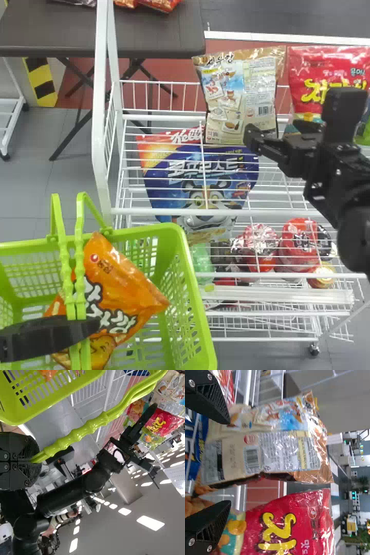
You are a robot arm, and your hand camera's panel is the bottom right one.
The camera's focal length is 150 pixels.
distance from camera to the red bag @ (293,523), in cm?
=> Roughly 19.2 cm.
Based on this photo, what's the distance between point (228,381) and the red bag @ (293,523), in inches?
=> They're about 12.4 in apart.
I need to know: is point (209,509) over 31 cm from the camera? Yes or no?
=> no
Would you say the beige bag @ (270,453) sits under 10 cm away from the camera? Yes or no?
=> no
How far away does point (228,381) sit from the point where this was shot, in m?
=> I'd say 0.332 m.
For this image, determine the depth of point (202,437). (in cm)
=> About 30.2 cm.
